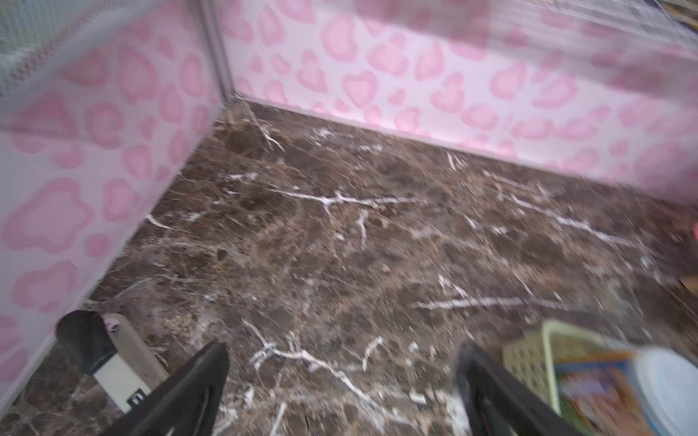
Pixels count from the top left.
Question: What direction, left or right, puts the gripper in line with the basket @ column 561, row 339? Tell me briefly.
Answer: From what I can see, right.

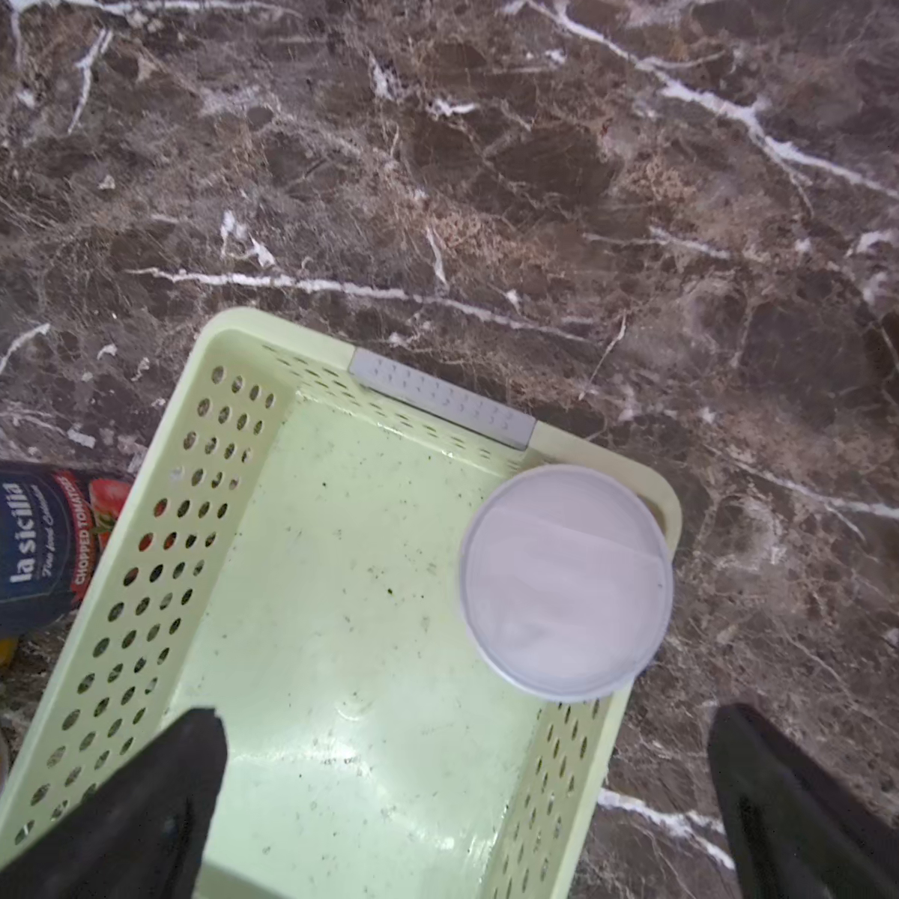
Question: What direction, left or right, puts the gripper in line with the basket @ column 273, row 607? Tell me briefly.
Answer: From what I can see, left.

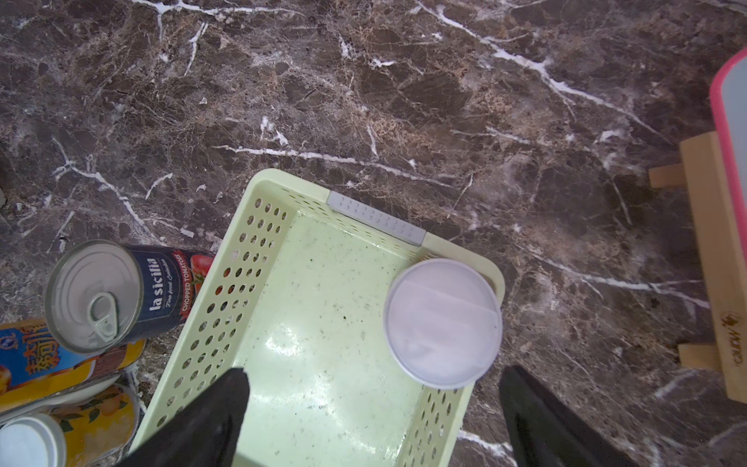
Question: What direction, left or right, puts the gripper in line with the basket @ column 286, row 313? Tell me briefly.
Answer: From what I can see, left.

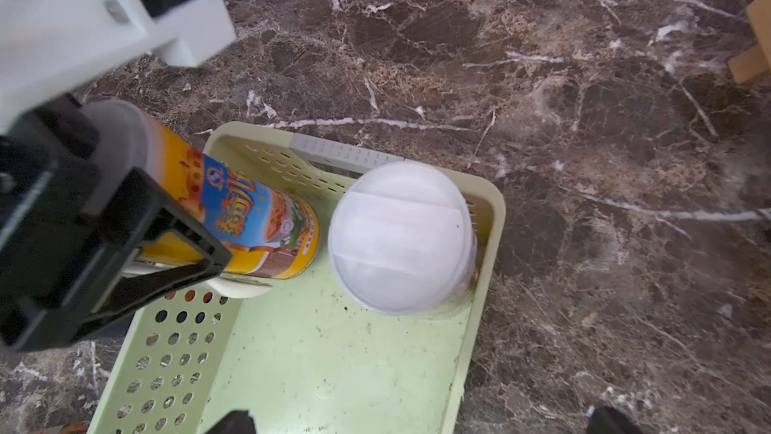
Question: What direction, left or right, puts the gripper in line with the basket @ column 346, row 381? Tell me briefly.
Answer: From what I can see, left.

